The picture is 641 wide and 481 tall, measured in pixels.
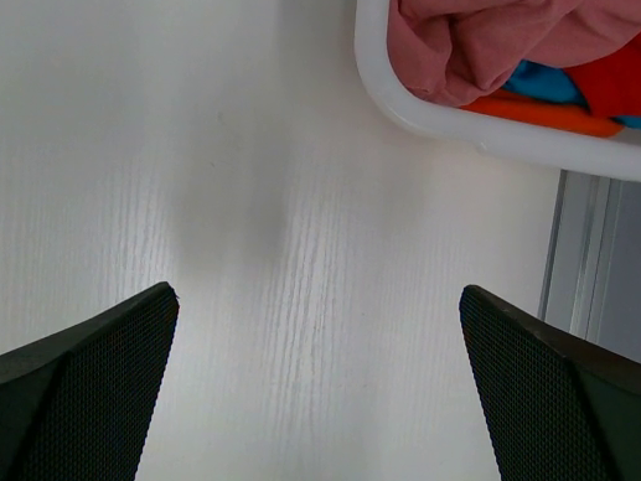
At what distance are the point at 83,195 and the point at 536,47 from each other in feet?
0.81

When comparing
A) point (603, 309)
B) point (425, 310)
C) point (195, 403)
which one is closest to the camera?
point (195, 403)

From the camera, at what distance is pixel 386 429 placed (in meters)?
0.33

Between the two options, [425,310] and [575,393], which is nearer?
[575,393]

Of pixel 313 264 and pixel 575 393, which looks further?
pixel 313 264

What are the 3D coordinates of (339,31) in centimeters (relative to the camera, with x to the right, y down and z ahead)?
(1.1, -12.8, 29.4)

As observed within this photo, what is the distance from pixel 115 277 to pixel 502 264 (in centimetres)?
25.3

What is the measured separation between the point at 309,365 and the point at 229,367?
51mm

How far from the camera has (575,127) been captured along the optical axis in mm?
263

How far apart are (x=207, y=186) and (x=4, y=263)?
0.392 feet

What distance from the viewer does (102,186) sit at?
275 mm

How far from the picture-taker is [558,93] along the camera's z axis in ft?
0.82

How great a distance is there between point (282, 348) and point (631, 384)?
251mm

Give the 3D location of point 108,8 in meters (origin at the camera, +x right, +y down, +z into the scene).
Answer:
(-0.117, -0.128, 0.265)

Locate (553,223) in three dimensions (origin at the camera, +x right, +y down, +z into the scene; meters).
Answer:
(0.167, -0.012, 0.345)

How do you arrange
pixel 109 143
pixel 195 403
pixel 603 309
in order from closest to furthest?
1. pixel 109 143
2. pixel 195 403
3. pixel 603 309

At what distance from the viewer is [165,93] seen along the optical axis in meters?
0.28

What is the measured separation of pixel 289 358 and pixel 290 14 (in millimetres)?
212

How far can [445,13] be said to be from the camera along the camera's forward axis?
19.8 centimetres

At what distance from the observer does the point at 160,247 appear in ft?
0.94

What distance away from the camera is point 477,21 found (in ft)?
0.67

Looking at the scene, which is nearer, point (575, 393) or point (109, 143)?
point (575, 393)

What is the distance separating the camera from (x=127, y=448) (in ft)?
0.37
